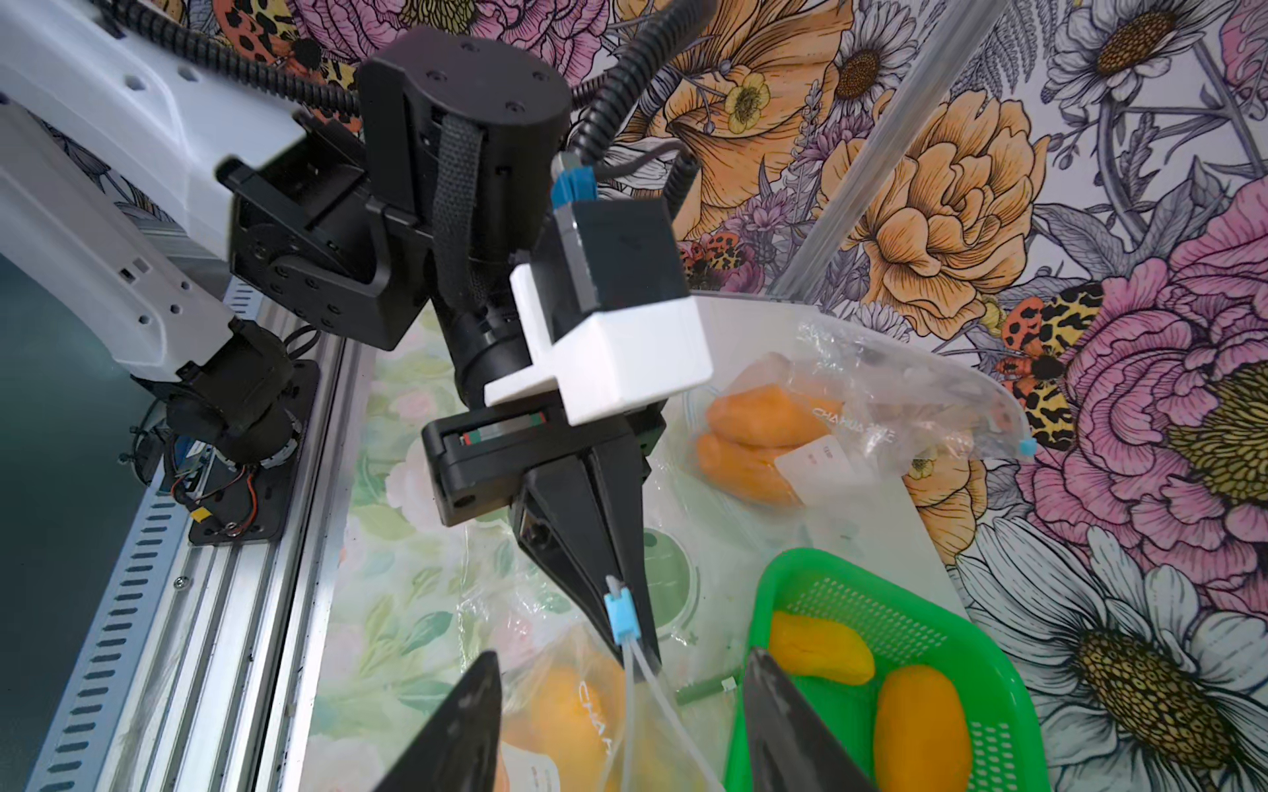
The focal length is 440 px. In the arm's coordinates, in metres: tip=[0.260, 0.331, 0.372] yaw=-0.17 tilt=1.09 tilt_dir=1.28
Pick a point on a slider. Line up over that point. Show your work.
Slider: at (623, 614)
Going straight down, the gripper lands at: (528, 726)
Offset right in the image ≈ 0.012 m
Offset up in the image ≈ 0.021 m
Image right, in the arm's axes = (cos(yaw), sin(yaw)) = (cos(-0.17), sin(-0.17)) = (0.986, -0.169)
Image up, in the arm's axes = (-sin(yaw), cos(yaw)) = (0.169, 0.986)
Move = offset right * image right + offset up * image up = 0.012 * (0.986, -0.169) + 0.021 * (0.169, 0.986) = (0.015, 0.019) m
New position = tip + move = (0.260, 0.331) + (0.015, 0.019) = (0.275, 0.350) m
Distance to move = sqrt(0.015^2 + 0.019^2) = 0.024 m
Lined up already (within 0.02 m)? 0.024 >= 0.02, so no
